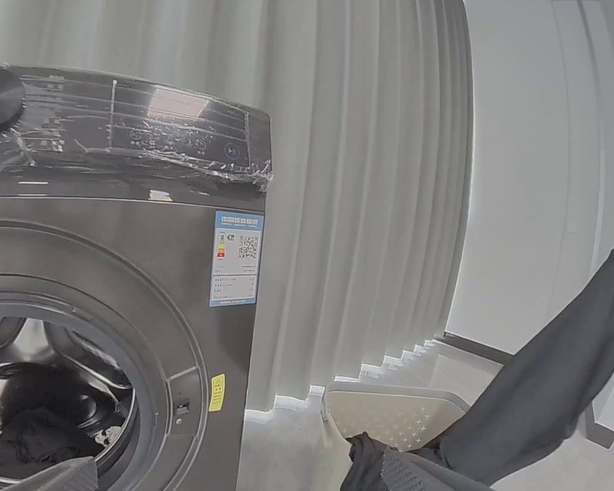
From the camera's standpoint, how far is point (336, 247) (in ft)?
4.118

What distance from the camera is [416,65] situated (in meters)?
1.529

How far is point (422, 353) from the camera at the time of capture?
2.067 meters

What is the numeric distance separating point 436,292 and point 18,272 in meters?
2.272

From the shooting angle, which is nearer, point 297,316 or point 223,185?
point 223,185

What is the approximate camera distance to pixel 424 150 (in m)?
1.684

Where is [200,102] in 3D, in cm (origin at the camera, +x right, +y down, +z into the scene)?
(-10.6, -15.7, 30.8)

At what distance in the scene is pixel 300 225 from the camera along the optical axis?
112.3 cm

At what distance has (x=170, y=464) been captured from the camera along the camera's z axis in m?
0.319

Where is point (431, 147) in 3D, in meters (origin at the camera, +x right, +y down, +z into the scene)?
(0.702, -0.556, 1.721)

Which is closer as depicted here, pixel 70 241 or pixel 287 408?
pixel 70 241

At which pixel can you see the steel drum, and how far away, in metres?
(22, 406), 0.385 metres

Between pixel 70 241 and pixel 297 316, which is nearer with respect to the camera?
pixel 70 241

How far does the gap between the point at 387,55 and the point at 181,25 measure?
3.281 feet

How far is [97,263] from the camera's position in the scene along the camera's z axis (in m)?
0.248

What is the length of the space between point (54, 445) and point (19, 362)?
17.5 centimetres

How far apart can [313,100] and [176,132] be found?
853 mm

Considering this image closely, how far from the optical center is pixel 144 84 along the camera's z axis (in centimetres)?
26.6
